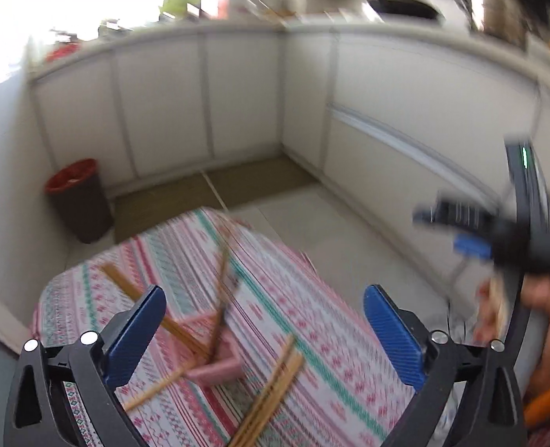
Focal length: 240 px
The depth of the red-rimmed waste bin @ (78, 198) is 26.7 inches.
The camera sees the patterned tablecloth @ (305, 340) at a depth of 13.9 inches.
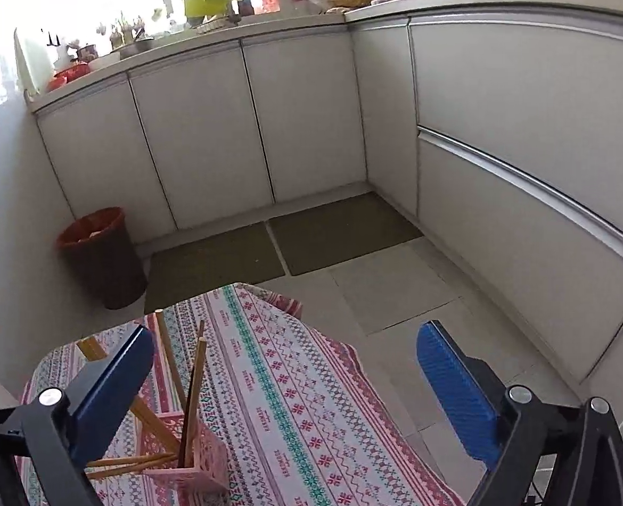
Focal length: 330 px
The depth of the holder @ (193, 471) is 9.9 inches.
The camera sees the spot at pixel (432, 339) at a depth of 4.1 inches.
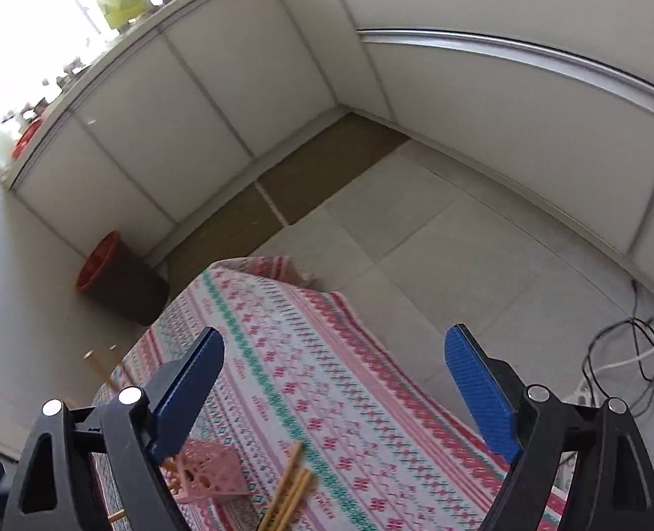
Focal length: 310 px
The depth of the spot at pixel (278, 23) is 32.2 inches.
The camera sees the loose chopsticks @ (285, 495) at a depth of 10.8 inches.
